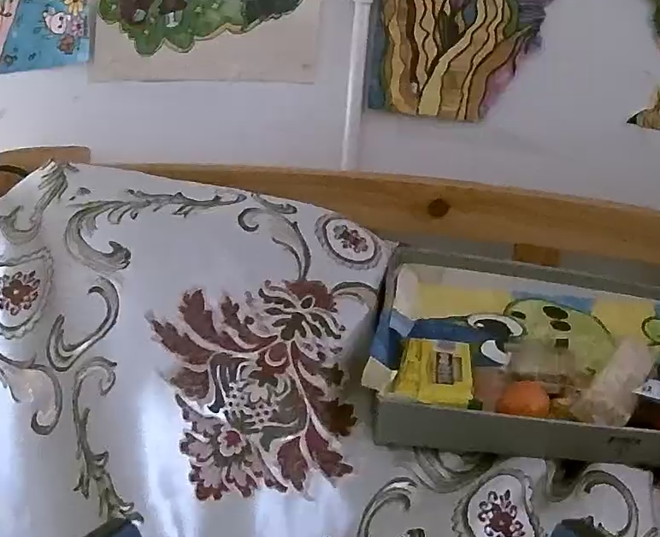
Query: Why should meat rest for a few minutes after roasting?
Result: Resting helps the meat keep more of its juices when it is cut.
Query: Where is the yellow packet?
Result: It is in the grey box, to the left of a round orange item.
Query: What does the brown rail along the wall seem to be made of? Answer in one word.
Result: Wood
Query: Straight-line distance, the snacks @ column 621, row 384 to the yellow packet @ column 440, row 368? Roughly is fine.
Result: ~0.13 meters
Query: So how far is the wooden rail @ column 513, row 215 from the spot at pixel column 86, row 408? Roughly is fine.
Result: ~0.45 meters
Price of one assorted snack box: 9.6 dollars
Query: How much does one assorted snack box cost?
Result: 9.6 dollars
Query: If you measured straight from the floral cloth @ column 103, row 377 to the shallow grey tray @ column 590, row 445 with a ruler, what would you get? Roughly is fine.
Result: ~0.31 meters
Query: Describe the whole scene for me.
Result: A pale cloth with dark red flowers and grey-green scrolls covers most of the view, with a shallow open box at the right. A brown rail runs along the back, and colourful artwork hangs on the pale wall above it.
